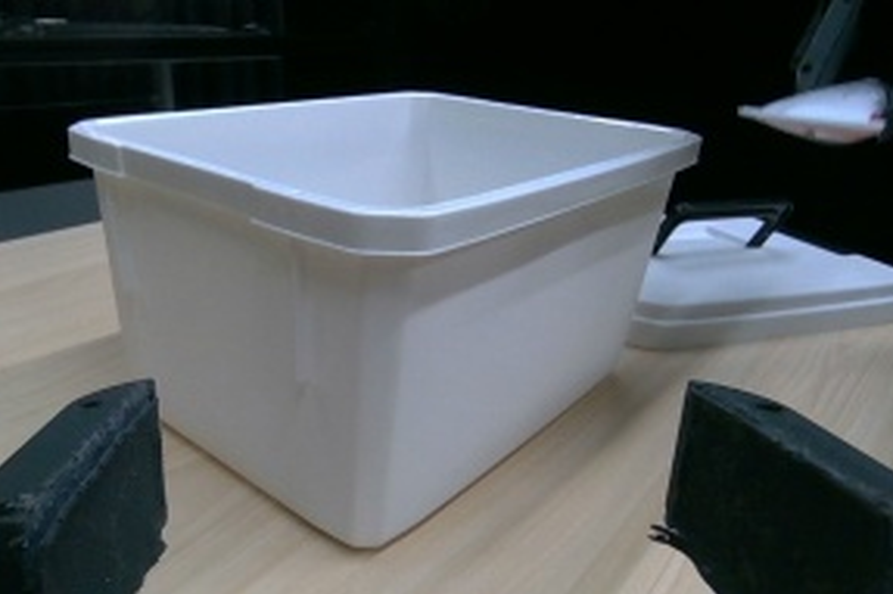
Query: Farther one, the tube or the tub?
Result: The tube.
Query: I'd like to know the distance between the tub seen at (384, 293) and the tube seen at (822, 110). Roughly is fine.
Result: 7 inches.
Query: Could you tell me whether the tub would fit into a gap 4 inches wide?
Result: No.
